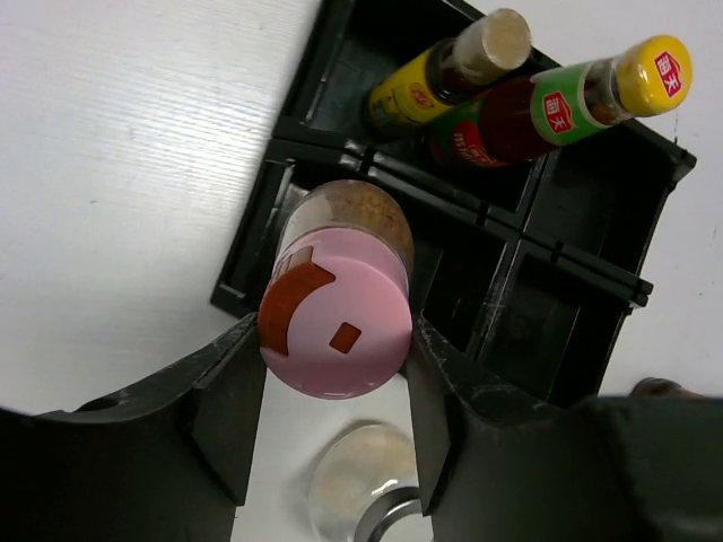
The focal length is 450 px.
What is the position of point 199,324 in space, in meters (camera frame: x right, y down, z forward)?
(-0.113, 0.036, 0.326)

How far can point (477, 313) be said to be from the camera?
312 millimetres

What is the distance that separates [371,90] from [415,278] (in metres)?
0.154

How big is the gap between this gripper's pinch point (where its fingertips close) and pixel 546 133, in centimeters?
17.8

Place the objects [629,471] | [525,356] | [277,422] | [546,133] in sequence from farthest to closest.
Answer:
[525,356]
[277,422]
[546,133]
[629,471]

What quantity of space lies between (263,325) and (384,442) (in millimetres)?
276

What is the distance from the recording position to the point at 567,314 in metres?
0.430

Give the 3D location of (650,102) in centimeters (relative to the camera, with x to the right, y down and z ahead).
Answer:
(13.2, -7.7, 19.5)

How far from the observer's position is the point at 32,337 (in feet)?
0.960

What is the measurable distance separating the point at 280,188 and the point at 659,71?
0.682 ft

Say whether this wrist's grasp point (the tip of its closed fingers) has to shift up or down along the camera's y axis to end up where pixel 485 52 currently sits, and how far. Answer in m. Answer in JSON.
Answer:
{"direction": "up", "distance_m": 0.122}

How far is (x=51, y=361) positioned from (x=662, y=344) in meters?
0.573

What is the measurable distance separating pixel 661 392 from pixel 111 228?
1.762 ft

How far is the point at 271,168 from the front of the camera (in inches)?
11.61

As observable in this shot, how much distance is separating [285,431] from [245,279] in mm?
141

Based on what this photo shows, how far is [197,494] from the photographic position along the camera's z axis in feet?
0.271

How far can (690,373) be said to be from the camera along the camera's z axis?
19.62 inches

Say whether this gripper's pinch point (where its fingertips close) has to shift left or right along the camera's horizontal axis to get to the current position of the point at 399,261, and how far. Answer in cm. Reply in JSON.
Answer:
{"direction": "right", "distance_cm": 2.1}

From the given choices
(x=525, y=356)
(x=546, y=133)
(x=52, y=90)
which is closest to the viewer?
(x=546, y=133)

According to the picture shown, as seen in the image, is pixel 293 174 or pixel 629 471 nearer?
pixel 629 471

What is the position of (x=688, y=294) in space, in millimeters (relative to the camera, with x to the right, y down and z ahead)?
(371, 21, 484)

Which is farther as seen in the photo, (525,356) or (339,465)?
(525,356)

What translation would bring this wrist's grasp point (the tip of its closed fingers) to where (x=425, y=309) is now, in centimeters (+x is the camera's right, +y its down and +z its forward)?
(6.7, 1.3, 22.7)

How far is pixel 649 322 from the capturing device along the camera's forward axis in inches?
18.51

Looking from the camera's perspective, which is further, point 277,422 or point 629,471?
point 277,422

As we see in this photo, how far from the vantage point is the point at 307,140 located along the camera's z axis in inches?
10.97

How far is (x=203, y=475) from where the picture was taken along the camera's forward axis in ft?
0.282
